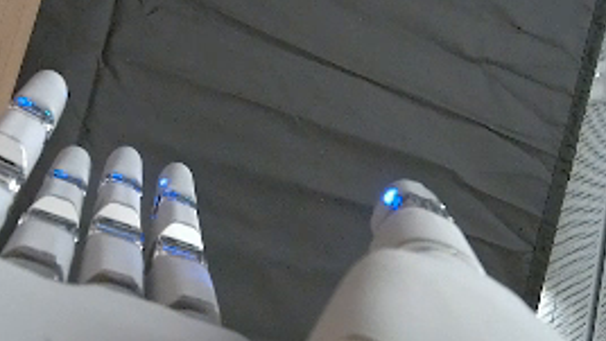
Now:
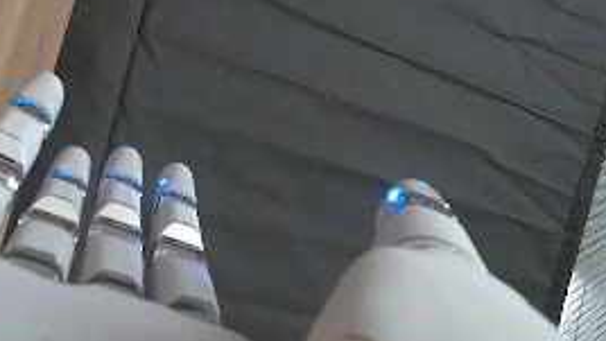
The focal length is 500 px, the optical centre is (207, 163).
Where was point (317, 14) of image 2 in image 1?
[285, 36]
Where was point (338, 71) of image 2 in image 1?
[306, 92]
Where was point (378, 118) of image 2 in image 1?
[348, 139]
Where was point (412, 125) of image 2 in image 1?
[381, 146]
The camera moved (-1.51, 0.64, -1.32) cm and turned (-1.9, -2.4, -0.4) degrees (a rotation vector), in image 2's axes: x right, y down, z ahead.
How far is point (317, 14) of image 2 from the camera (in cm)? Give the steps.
In image 1: (285, 36)
Lens distortion: small, but non-square pixels can throw off triangulation
Depth ≈ 71.5 cm
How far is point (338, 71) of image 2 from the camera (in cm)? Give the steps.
In image 1: (306, 92)
Lens distortion: small, but non-square pixels can throw off triangulation
Depth ≈ 72.4 cm
